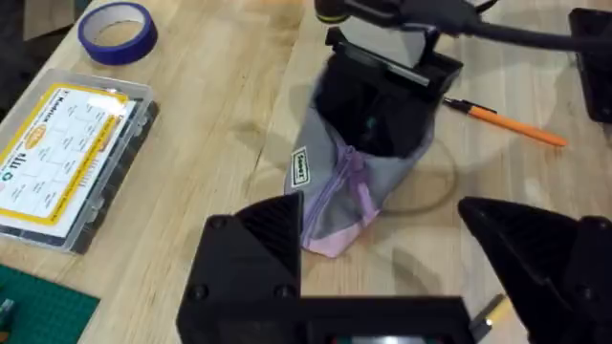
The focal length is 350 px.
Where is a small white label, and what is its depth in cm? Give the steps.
Location: (300, 170)
Edge pixels: (301, 148), (301, 185)
Apparent span = 185 - 148 = 37 px
Real span ≈ 3.5 cm
Depth = focal length × real span / apparent span = 350 × 3.5 / 37 = 33.1 cm
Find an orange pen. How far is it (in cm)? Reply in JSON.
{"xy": [469, 108], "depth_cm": 42.5}
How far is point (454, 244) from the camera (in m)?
0.355
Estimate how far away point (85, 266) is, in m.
0.341
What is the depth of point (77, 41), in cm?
48.0
